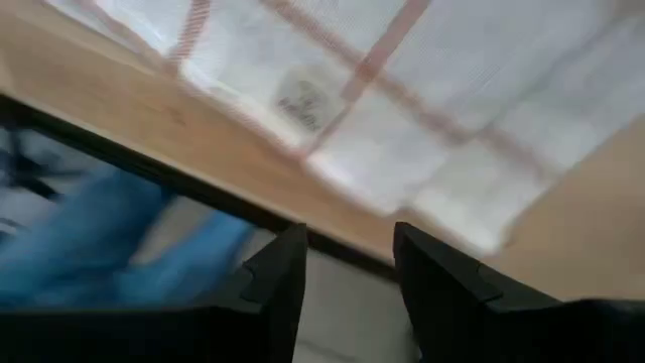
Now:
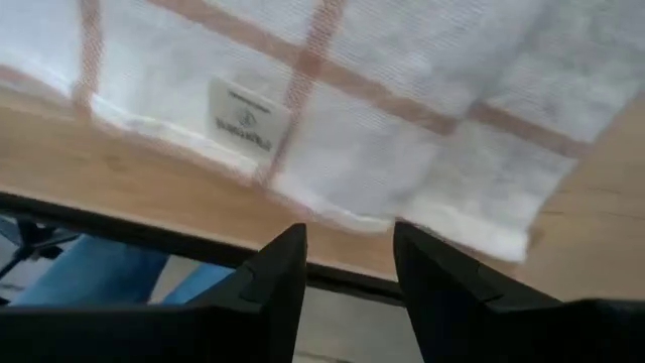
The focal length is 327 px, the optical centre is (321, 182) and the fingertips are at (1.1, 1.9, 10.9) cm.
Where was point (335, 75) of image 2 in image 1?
[384, 84]
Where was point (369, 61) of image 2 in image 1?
[413, 79]
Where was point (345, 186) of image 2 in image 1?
[370, 171]
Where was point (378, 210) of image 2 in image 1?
[392, 194]
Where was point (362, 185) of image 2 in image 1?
[384, 173]
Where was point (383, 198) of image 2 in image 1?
[398, 186]
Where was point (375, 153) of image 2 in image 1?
[400, 151]
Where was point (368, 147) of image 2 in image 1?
[396, 145]
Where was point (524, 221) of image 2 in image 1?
[504, 222]
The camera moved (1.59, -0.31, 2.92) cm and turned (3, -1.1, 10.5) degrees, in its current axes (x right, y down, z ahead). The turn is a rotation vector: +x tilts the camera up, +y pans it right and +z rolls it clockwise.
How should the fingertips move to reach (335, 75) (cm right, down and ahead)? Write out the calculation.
Same point in image 1: (384, 84)
Lens distortion: small
With the camera's turn undone = (384, 84) rotated by (-3, 1.1, -10.5) degrees = (372, 92)
Disparity in x = 372 − 335 = 37 px
Pixels from centre = 372 − 321 = 51 px
Depth = (focal length × move right − pixels from centre × move ahead) ÷ disparity = (327 × 1.59 − 51 × 2.92) ÷ 37 = (519.93 − 148.92) ÷ 37 = 371.01 ÷ 37 = 10.0 cm
Right of the camera = (x − centre x) × depth ÷ focal length = (335 − 321) × 10.0 ÷ 327 = 0.4 cm
Down from the camera = (y − centre y) × depth ÷ focal length = (75 − 182) × 10.0 ÷ 327 = -3.3 cm
From the fingertips = (right, down, depth) − fingertips = (0.4, -3.3, 10.0) − (1.1, 1.9, 10.9) = (-0.7, -5.2, -0.9) cm
Would the fingertips close on that exact spot? no
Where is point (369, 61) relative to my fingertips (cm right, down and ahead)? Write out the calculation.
Same point in image 1: (413, 79)
Lens distortion: small
With the camera's turn undone = (413, 79) rotated by (-3, 1.1, -10.5) degrees = (400, 82)
Disparity in x = 400 − 369 = 31 px
Pixels from centre = 400 − 321 = 79 px
Depth = (focal length × move right − pixels from centre × move ahead) ÷ disparity = (327 × 1.59 − 79 × 2.92) ÷ 31 = (519.93 − 230.68) ÷ 31 = 289.25 ÷ 31 = 9.3 cm
Right of the camera = (x − centre x) × depth ÷ focal length = (369 − 321) × 9.3 ÷ 327 = 1.4 cm
Down from the camera = (y − centre y) × depth ÷ focal length = (61 − 182) × 9.3 ÷ 327 = -3.4 cm
From the fingertips = (right, down, depth) − fingertips = (1.4, -3.4, 9.3) − (1.1, 1.9, 10.9) = (0.3, -5.3, -1.6) cm
Would the fingertips close on that exact spot? no
